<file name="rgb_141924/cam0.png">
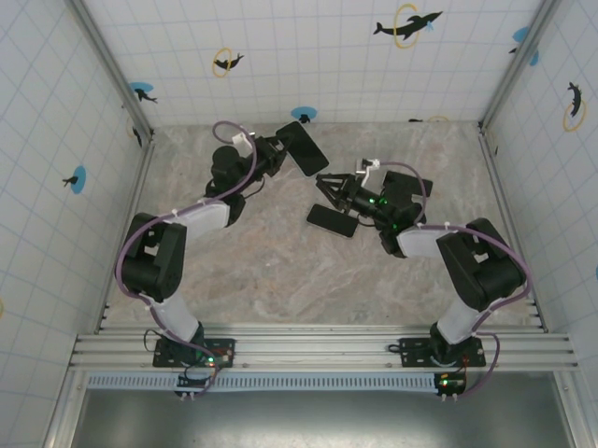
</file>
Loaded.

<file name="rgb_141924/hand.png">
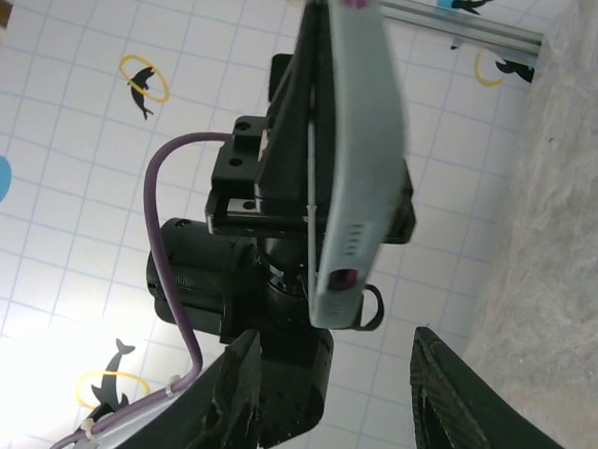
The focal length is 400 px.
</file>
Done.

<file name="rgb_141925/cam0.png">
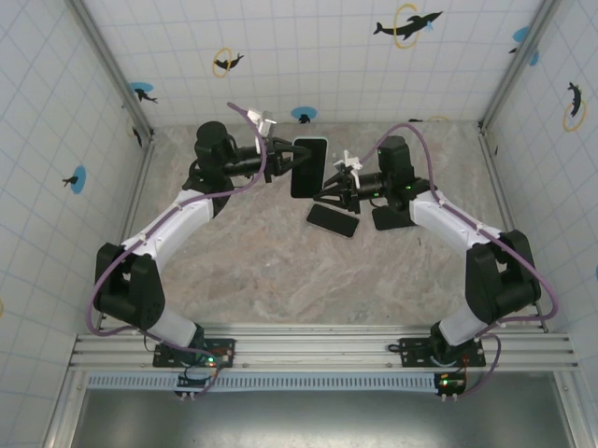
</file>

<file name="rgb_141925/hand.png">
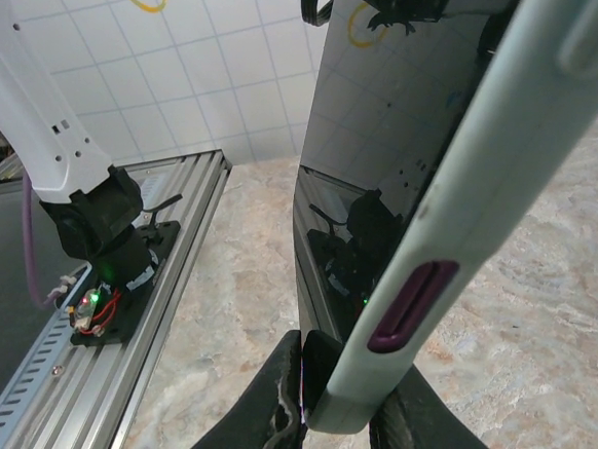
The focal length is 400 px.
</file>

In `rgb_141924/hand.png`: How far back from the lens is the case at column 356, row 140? 2.4in or so.
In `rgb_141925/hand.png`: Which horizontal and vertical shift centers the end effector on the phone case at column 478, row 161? Shift 0.6in right and 2.3in up.
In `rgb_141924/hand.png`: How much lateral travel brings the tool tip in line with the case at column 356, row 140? 0.1in right, roughly.
